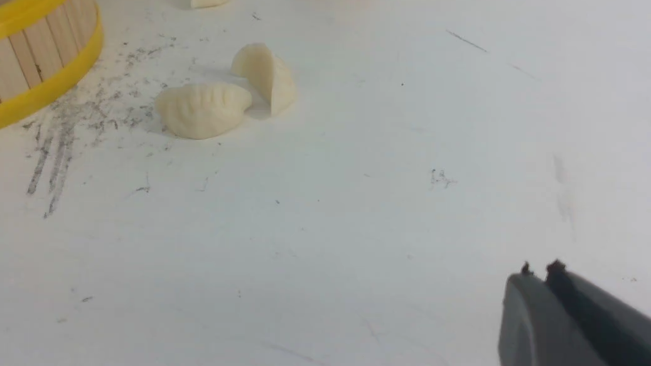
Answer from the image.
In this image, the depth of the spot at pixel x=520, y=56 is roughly 0.409 metres.
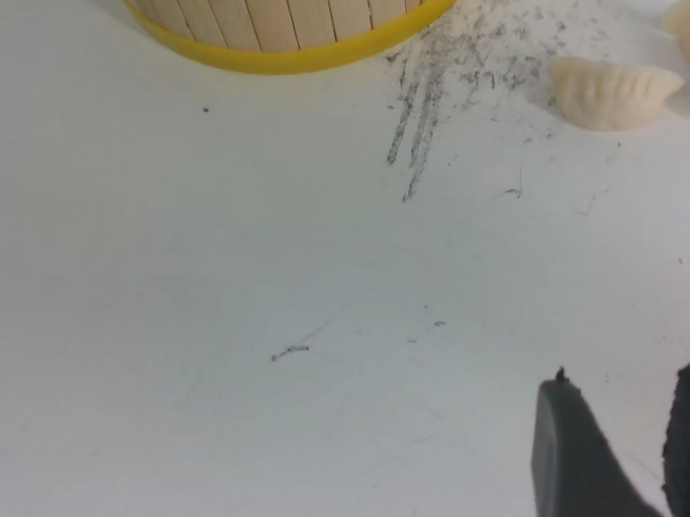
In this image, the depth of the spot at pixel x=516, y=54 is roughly 0.330 metres.
